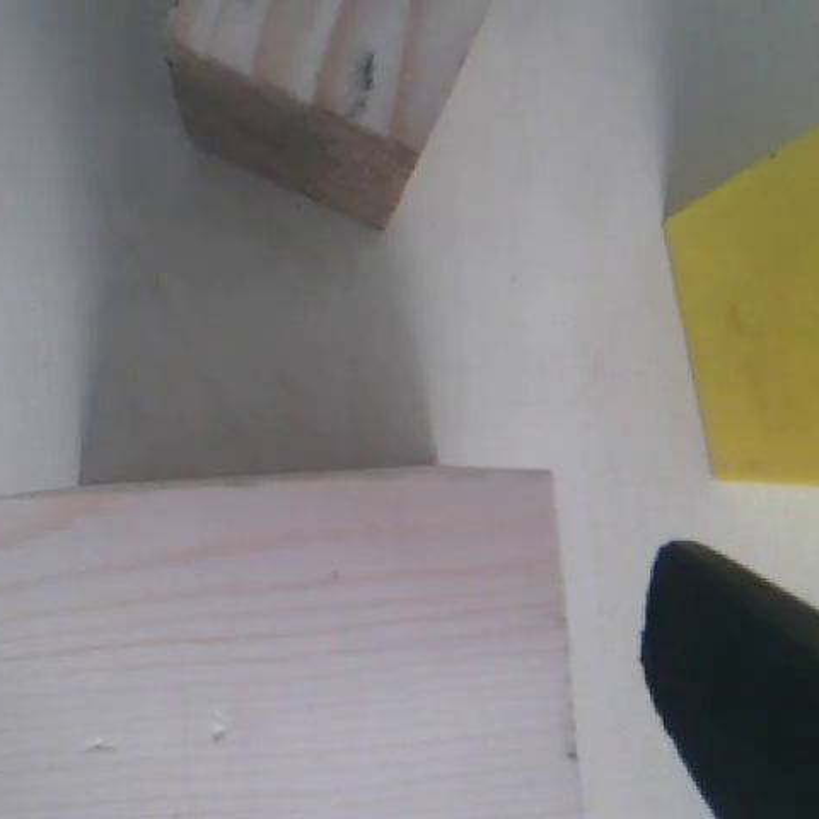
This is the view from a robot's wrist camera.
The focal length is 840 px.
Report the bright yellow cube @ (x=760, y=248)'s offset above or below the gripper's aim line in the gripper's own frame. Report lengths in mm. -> up: 40 millimeters
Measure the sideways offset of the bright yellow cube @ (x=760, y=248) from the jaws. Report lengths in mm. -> right: 85 millimeters
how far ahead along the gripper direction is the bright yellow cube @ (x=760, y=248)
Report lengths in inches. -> approx. 2.2 inches
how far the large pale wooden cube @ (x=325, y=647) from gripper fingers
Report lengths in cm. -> approx. 1.8 centimeters
